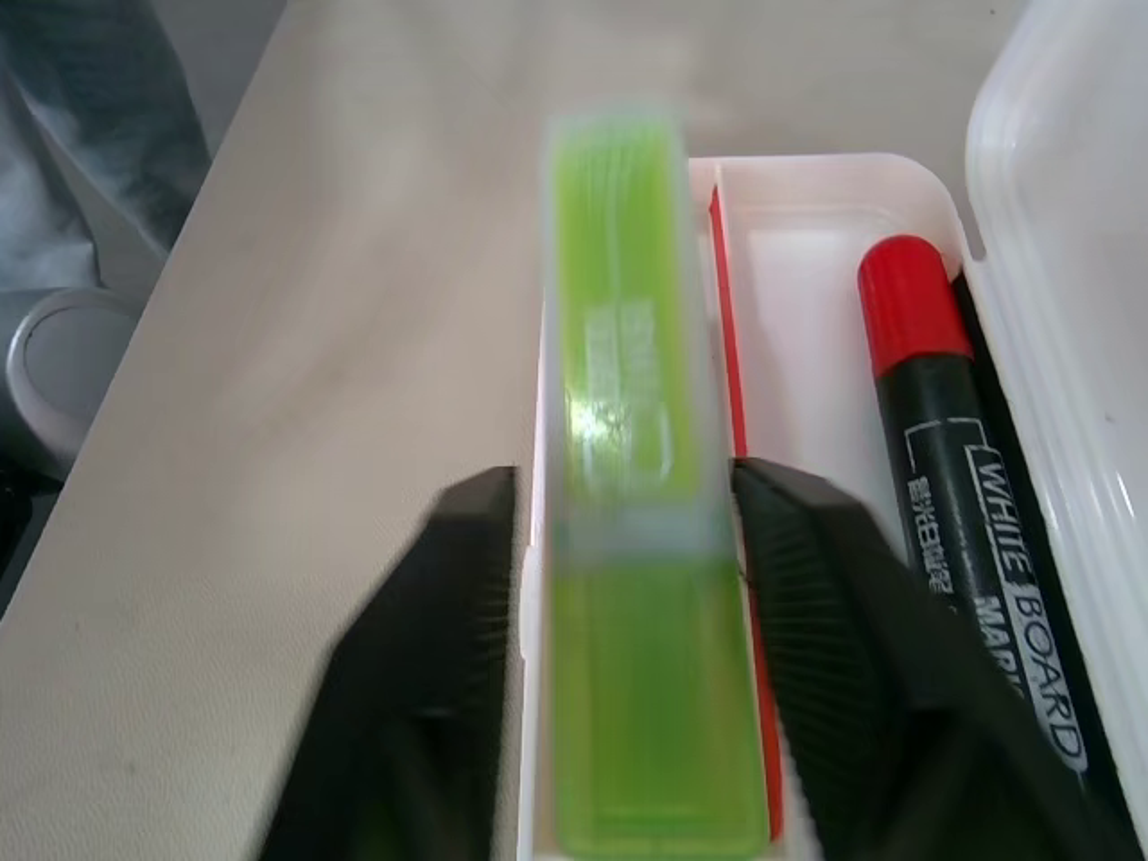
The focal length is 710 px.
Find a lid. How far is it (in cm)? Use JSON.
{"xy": [1059, 133], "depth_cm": 15.9}
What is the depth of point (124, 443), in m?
0.16
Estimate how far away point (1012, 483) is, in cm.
12.8
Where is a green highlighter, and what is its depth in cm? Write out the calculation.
Position in the image: (659, 779)
Opposite edges: (549, 493), (726, 484)
Size in pixels = √((726 − 549)² + (493 − 484)²) = 177 px
Physical size ≈ 2.4 cm
Depth = focal length × physical size ÷ size in pixels = 710 × 2.4 ÷ 177 = 9.6 cm
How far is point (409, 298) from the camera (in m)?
0.17
